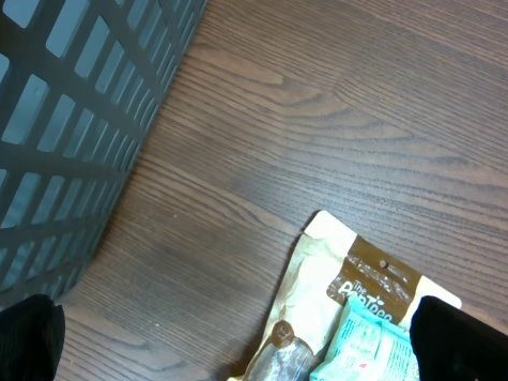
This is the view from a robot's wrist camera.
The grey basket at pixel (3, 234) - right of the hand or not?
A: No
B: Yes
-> A
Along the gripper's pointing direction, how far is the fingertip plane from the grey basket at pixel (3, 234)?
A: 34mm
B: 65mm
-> B
